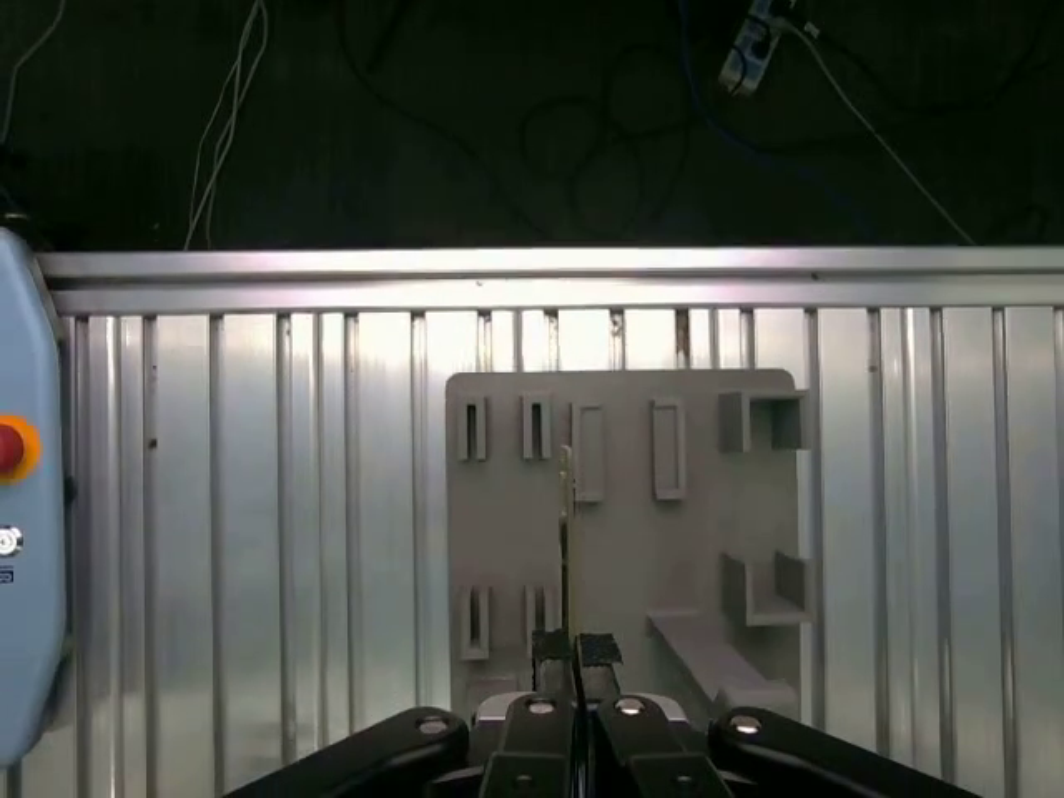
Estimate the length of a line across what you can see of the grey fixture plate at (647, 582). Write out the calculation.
Real span ≈ 20.6 cm
Edge pixels: (448, 549), (796, 543)
Span in pixels = √((796 - 448)² + (549 - 543)²) = 348 px
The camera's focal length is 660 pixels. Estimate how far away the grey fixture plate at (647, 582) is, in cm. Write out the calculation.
Distance = focal length × real span / span in pixels = 660 × 20.6 / 348 = 39.1 cm
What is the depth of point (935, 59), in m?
1.260
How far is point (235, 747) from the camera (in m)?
0.384
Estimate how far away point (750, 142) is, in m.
1.241
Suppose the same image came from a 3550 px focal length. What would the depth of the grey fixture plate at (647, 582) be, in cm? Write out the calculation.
Distance = focal length × real span / span in pixels = 3550 × 20.6 / 348 = 210.1 cm
